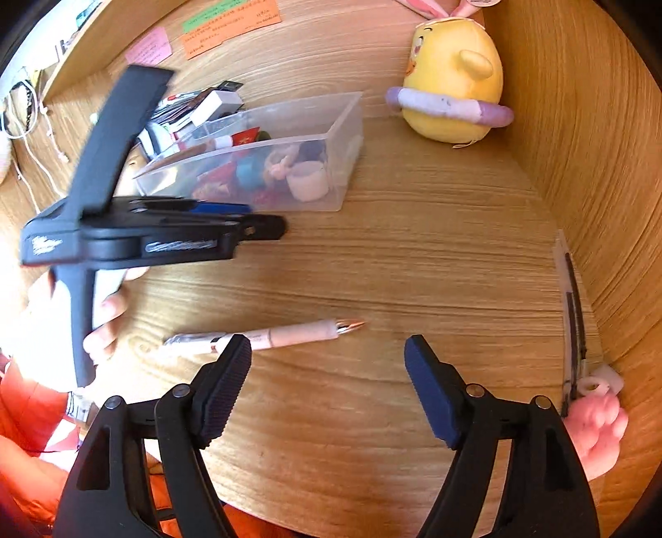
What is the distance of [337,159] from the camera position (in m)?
0.191

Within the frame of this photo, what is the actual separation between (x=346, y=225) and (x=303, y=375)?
12.1 cm

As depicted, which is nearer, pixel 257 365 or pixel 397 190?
pixel 257 365

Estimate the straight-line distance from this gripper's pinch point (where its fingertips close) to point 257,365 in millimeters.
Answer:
46

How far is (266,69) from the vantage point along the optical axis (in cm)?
32.9

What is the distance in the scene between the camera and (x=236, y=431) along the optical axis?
11.5 cm

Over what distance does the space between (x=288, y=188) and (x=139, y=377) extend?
198mm

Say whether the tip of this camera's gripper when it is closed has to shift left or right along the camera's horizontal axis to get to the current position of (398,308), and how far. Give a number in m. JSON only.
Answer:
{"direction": "right", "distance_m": 0.041}

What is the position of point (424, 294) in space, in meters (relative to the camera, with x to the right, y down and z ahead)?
(0.060, 0.012, 0.148)

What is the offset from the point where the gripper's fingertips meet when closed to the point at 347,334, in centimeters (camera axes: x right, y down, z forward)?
(1.1, -0.3, 1.3)

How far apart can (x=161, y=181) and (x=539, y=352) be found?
36.4 centimetres

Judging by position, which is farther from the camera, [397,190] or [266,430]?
[397,190]

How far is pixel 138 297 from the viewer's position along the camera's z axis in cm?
20.4

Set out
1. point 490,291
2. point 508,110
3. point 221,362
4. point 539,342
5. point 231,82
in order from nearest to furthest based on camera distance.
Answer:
1. point 221,362
2. point 539,342
3. point 490,291
4. point 508,110
5. point 231,82

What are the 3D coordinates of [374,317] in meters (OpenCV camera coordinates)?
(0.028, 0.025, 0.146)

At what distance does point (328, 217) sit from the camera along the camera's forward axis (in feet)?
0.702

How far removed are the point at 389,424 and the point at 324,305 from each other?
82 millimetres

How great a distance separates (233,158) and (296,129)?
0.512ft

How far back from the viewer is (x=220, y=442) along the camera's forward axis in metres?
0.111

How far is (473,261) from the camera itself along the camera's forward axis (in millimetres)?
154

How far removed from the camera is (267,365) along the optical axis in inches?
5.45

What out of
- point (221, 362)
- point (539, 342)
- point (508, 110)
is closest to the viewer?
point (221, 362)

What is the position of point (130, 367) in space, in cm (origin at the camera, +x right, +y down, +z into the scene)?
(-16.0, 7.6, 15.3)

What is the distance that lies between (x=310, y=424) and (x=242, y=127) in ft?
1.220

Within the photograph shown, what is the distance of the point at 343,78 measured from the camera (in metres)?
0.326

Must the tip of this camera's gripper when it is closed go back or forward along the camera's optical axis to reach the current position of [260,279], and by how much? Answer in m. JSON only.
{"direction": "forward", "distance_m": 0.055}

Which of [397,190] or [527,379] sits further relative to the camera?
[397,190]
